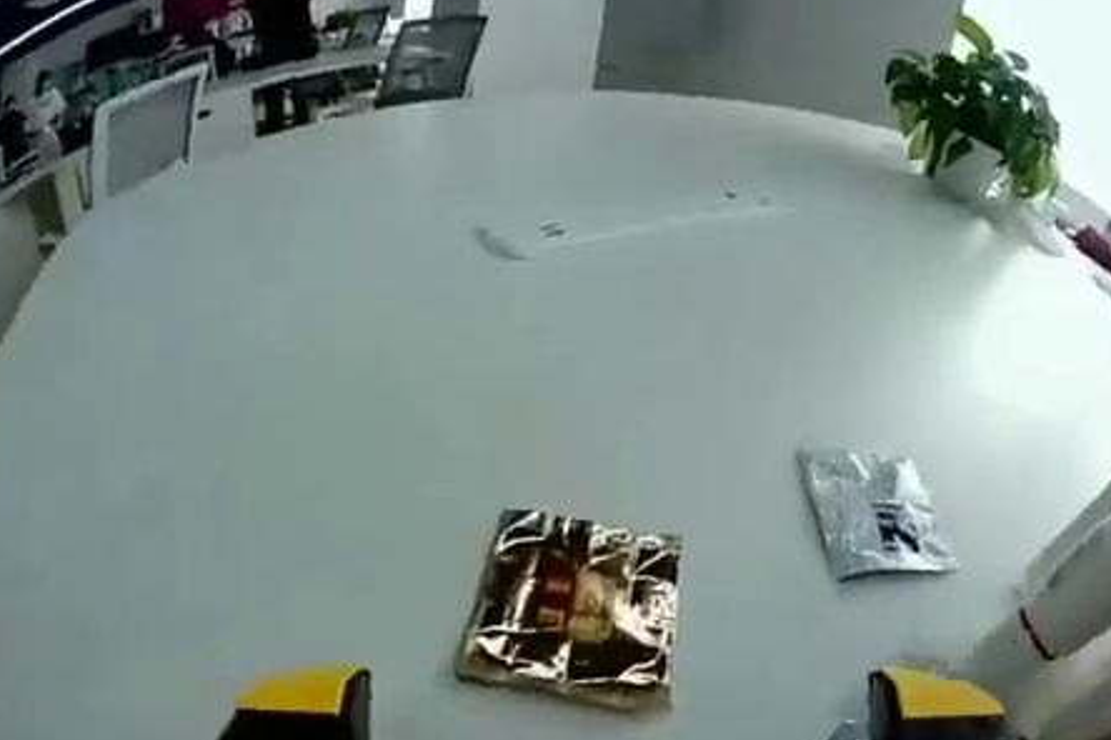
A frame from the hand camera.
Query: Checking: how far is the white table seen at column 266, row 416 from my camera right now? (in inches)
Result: approximately 7.6 in
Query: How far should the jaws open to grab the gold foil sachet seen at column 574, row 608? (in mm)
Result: approximately 63 mm
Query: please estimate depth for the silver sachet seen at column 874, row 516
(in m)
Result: approximately 0.194 m
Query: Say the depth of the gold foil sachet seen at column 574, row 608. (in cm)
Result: approximately 15.4 cm
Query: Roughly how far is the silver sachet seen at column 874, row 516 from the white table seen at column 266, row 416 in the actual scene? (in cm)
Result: approximately 26.1 cm
